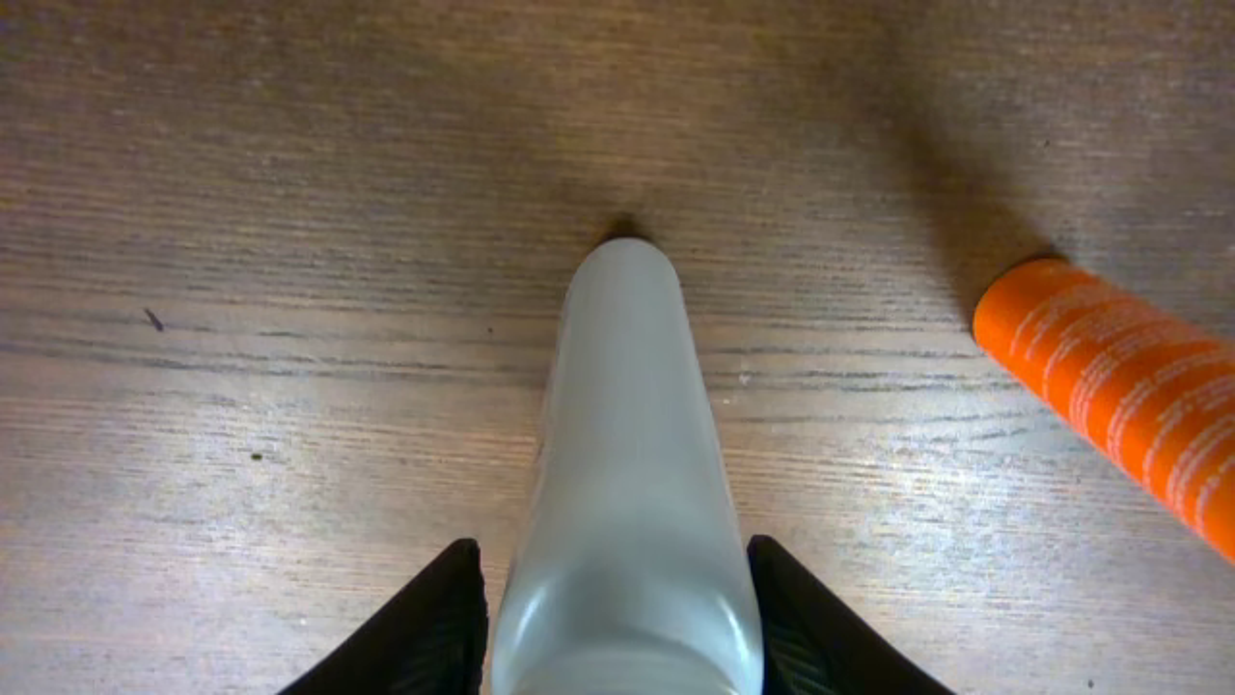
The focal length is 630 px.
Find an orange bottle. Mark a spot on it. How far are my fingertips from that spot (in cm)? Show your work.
Where the fingertips would meet: at (613, 571), depth ≈ 9.5 cm
Orange bottle: at (1129, 373), depth ≈ 11.0 cm
Ahead = object depth − fingertip depth = 11.0 − 9.5 = 1.5 cm
Right of the fingertips ≈ 9.1 cm
Down from the fingertips ≈ -2.9 cm
Total distance = √(ahead² + right² + down²) = √(1.5² + 9.1² + (-2.9)²) = 9.7 cm
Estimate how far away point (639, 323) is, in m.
0.11
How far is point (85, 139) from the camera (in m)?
0.14
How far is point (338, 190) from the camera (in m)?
0.14
